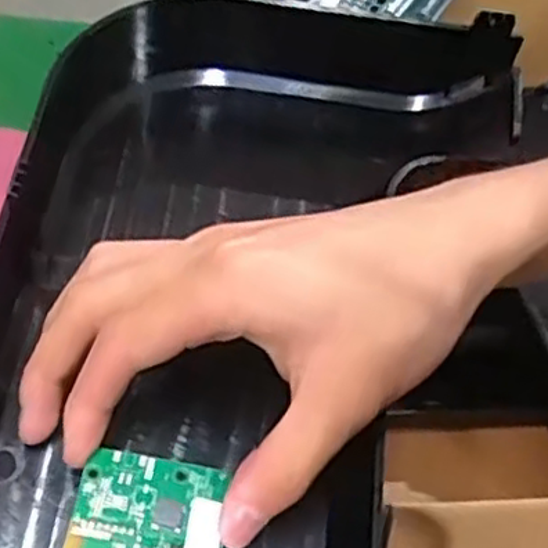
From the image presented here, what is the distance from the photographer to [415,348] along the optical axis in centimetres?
25.6

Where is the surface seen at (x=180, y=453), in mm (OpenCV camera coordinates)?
(-32, 62, 281)

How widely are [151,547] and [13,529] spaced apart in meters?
0.046

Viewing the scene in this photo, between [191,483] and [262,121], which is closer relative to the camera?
[191,483]

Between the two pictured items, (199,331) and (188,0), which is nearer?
(199,331)

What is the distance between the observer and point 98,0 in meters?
1.740

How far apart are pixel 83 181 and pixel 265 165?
0.282 feet

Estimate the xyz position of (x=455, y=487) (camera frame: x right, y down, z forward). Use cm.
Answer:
(17.5, 20.9, 82.1)

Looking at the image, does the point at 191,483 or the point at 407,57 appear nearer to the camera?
the point at 191,483

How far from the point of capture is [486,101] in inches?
14.79

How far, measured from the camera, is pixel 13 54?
397 mm

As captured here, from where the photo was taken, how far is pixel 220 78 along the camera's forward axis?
0.385m

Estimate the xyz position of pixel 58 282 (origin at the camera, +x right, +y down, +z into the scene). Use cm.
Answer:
(-8.4, 0.3, 31.7)

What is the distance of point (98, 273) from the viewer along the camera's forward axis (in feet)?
0.886

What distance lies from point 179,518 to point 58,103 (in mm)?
181

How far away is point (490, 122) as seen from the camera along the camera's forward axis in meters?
0.367

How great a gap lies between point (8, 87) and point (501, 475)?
0.617 m

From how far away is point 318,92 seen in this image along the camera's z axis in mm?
389

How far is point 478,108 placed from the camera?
37.5cm

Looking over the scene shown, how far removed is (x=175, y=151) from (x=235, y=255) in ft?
0.452
